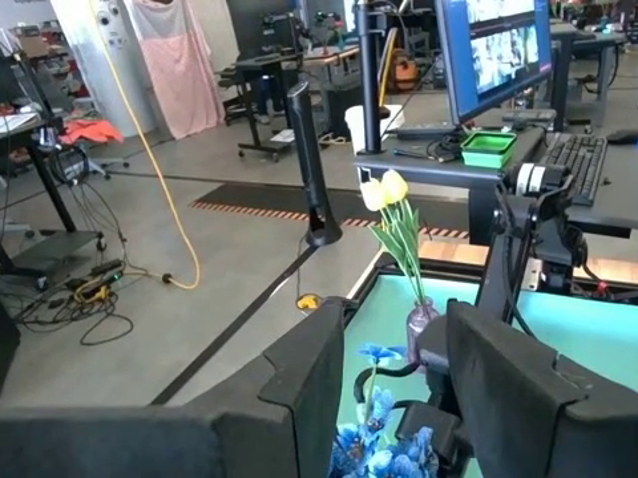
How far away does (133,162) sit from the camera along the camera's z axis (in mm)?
5325

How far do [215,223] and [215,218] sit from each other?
115 mm

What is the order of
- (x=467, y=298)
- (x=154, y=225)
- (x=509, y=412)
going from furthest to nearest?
1. (x=154, y=225)
2. (x=467, y=298)
3. (x=509, y=412)

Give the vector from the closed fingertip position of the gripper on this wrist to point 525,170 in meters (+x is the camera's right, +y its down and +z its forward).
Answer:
(0.244, -0.108, 0.420)

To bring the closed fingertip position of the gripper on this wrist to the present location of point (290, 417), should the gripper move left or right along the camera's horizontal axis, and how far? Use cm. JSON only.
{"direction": "left", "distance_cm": 2.4}

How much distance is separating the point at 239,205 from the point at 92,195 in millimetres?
1672

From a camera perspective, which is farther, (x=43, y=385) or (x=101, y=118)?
(x=101, y=118)

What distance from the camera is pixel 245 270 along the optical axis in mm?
2823

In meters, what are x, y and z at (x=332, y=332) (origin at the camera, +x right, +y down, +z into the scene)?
(0.003, 0.019, 0.085)

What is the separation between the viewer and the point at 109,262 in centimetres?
317.4

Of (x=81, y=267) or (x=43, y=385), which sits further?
(x=81, y=267)

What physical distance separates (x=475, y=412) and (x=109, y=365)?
247.5 centimetres

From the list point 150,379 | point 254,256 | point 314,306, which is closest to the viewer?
point 150,379

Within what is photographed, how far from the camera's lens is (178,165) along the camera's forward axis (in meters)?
4.986

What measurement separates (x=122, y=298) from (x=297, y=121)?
1.538 meters

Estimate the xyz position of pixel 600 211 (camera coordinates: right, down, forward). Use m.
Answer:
(0.647, -0.063, 0.933)

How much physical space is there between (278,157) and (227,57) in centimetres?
224.5

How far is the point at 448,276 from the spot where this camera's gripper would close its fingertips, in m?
0.835

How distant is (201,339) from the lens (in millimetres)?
2292

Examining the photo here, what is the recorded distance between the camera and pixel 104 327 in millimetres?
2542

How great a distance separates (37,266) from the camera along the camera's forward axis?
3.074 metres

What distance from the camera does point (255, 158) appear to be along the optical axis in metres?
4.758

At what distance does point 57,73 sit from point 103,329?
4644mm

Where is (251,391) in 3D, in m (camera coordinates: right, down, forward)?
(-0.009, 0.022, 0.062)

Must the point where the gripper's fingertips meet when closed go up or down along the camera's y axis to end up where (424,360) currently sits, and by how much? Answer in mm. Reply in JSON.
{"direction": "down", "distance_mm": 89}

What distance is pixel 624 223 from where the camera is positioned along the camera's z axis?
88.8 cm

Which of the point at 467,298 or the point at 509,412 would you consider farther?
the point at 467,298
